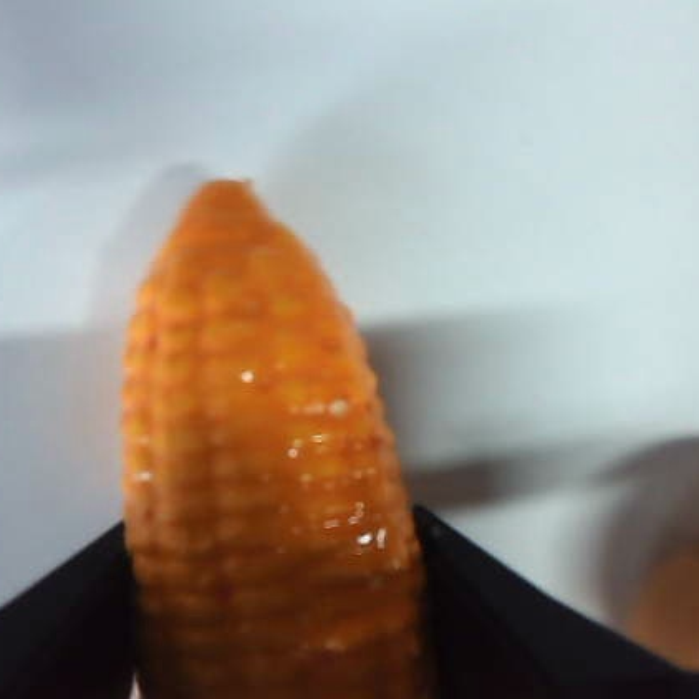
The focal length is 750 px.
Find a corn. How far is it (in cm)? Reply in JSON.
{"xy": [285, 661], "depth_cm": 9.6}
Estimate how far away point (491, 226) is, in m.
0.154
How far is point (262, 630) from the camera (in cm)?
9.6
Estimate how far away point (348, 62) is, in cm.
14.7
